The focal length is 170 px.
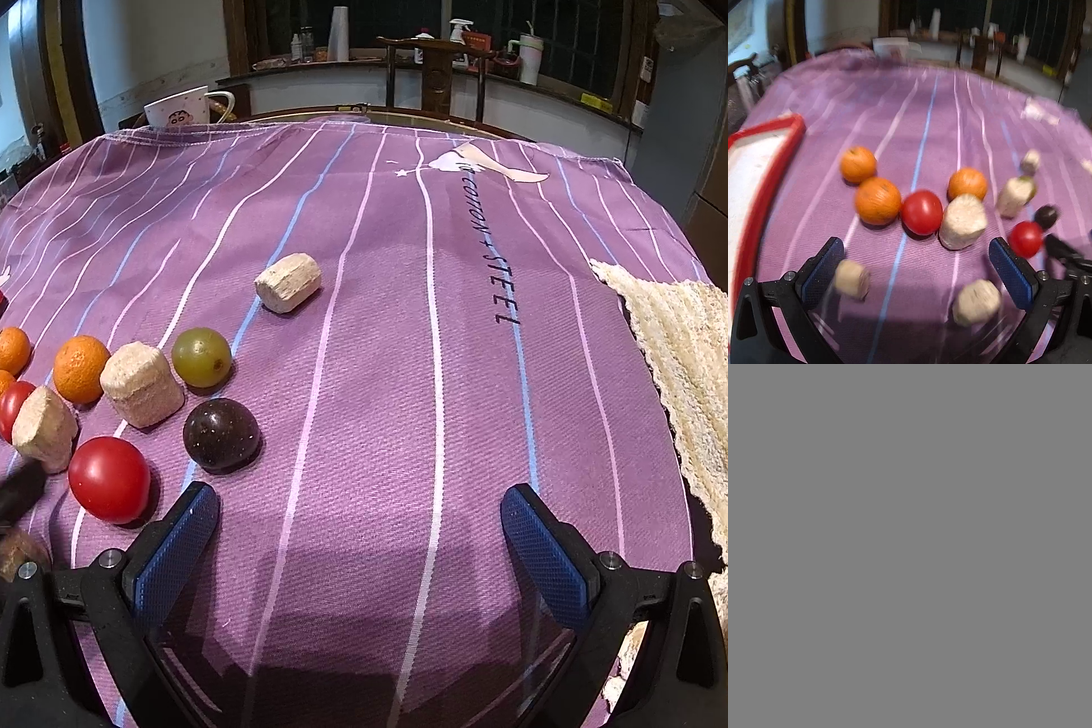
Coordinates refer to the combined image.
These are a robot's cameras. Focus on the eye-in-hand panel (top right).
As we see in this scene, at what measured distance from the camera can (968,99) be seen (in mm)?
294

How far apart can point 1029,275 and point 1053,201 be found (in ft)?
0.491

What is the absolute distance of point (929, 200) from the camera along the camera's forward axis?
120 mm

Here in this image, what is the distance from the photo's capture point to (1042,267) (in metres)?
0.106

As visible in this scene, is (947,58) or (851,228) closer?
(851,228)

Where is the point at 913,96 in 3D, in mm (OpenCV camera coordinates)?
(5, -159, 292)

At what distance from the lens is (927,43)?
1133 mm

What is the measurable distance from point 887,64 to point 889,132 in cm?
32.9

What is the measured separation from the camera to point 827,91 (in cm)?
28.1

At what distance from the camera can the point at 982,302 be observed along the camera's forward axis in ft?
0.228

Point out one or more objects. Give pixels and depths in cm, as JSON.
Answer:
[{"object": "red-rimmed white tray", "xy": [774, 168], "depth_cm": 13.7}]

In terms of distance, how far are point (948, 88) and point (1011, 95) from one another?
0.219 metres

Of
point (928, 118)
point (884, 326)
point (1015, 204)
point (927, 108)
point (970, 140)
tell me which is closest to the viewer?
point (884, 326)

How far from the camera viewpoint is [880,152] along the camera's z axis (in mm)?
187

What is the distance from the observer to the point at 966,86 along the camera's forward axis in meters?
0.358

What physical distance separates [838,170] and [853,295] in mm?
123

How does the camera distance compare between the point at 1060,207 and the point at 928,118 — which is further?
the point at 928,118

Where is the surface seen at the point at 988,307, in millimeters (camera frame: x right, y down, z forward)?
(42, 67, 67)
